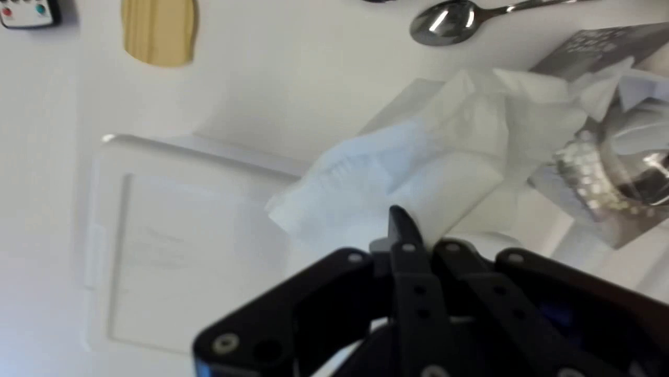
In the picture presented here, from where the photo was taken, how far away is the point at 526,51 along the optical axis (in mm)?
353

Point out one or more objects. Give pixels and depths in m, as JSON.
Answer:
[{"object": "towel", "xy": [377, 178], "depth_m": 0.170}]

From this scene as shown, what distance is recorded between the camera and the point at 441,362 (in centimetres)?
7.2

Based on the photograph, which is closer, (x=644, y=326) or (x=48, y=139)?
(x=644, y=326)

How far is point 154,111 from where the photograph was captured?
1.280ft

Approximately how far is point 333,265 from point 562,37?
348mm

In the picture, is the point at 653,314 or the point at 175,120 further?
the point at 175,120

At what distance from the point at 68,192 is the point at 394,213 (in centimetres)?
42.0

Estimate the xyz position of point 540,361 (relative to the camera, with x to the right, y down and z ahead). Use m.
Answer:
(0.038, 0.032, 0.073)

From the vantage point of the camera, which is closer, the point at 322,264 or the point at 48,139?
the point at 322,264

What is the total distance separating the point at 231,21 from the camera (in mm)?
356

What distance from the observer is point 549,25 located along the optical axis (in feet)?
1.13

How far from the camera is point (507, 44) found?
0.35 m

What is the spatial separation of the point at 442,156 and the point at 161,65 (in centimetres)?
32.4

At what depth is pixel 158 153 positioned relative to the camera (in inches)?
10.68

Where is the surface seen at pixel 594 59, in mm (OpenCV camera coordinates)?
(187, -94, 279)

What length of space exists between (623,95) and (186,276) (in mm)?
331

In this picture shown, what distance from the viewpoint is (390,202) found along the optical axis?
0.549 ft
